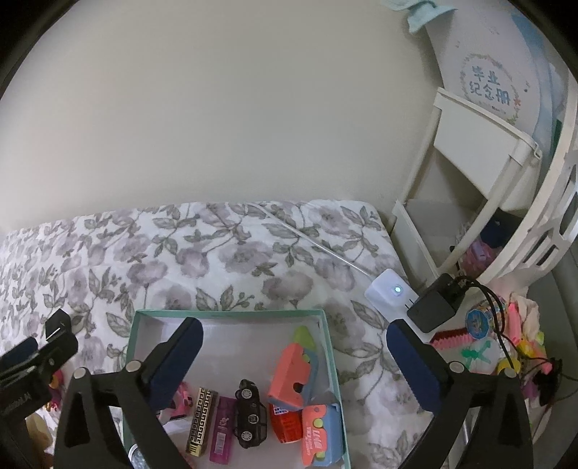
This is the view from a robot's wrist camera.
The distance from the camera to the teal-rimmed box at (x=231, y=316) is 241 mm.
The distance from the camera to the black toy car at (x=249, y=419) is 162 mm.
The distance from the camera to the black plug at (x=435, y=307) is 204 mm.
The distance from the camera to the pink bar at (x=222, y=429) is 163 mm.
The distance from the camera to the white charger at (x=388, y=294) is 270 mm.
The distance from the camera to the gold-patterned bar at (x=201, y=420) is 160 mm.
